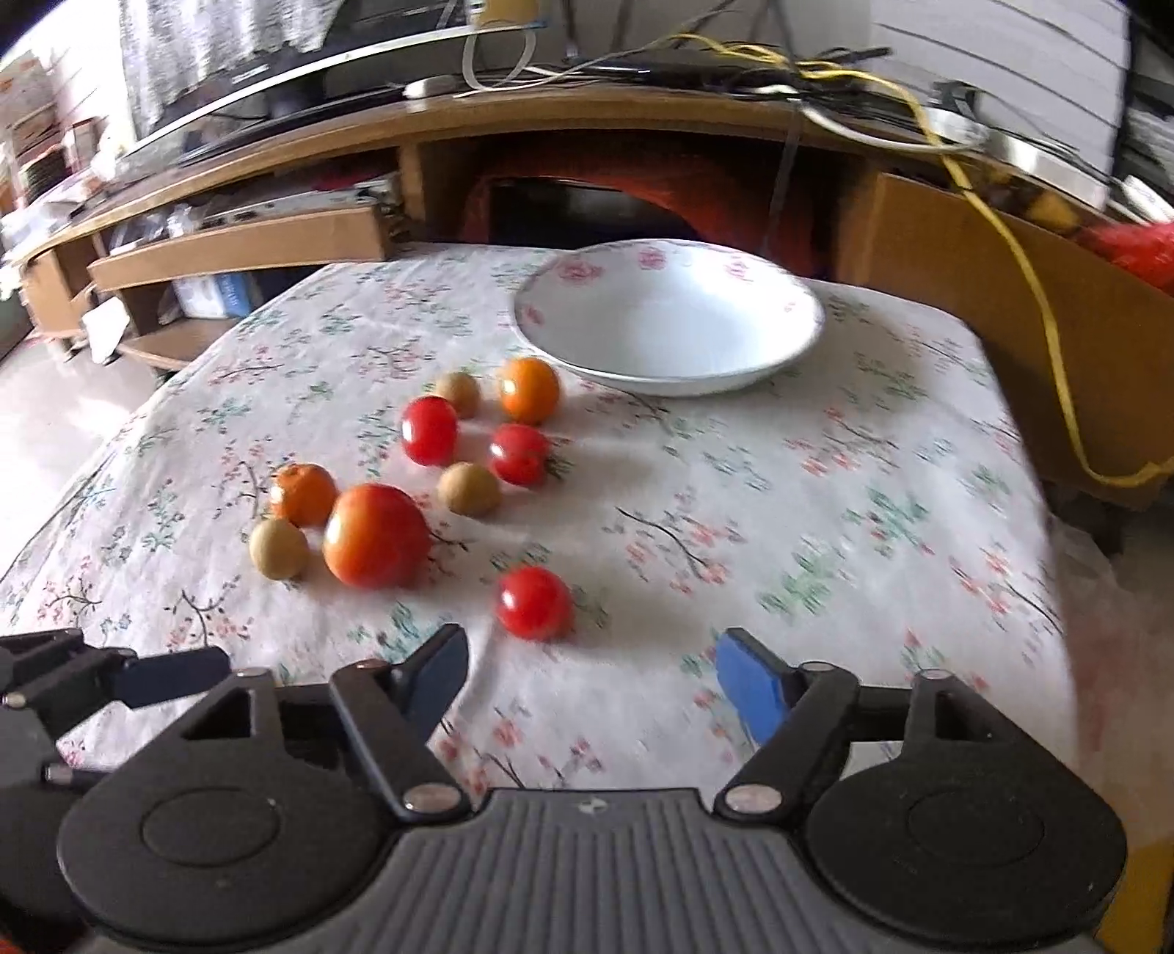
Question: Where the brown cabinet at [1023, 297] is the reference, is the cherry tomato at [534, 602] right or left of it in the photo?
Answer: left

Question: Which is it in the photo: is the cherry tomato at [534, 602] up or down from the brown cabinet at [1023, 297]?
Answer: down

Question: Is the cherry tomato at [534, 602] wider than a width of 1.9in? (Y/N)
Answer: N

